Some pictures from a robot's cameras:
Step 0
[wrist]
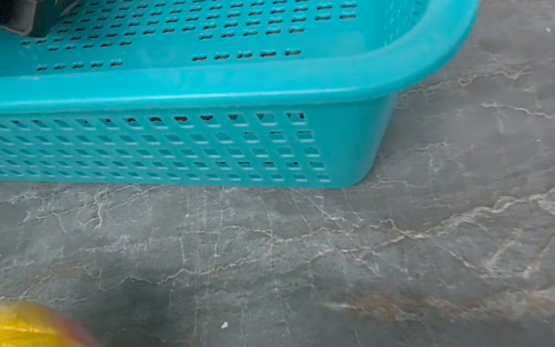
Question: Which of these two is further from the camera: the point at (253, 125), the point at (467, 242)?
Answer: The point at (467, 242).

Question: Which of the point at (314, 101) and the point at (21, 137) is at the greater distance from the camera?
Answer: The point at (21, 137).

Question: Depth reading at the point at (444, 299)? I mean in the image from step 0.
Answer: 19 centimeters.

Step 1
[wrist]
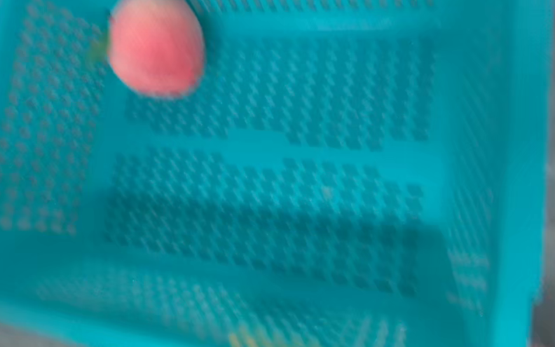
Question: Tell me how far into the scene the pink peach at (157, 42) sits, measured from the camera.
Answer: 33 centimeters.

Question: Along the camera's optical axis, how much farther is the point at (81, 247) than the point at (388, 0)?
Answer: 6 centimeters.

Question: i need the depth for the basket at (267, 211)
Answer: 36 centimeters.

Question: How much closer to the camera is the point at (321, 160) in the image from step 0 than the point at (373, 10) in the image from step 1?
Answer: 15 centimeters.

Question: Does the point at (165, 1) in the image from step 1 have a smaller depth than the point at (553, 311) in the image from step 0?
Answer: Nope.

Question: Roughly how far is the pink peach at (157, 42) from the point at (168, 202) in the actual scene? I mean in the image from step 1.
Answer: 12 centimeters.

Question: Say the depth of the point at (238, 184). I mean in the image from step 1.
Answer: 36 centimeters.

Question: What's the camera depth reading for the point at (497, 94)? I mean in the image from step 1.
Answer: 24 centimeters.

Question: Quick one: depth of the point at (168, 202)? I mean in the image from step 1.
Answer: 38 centimeters.

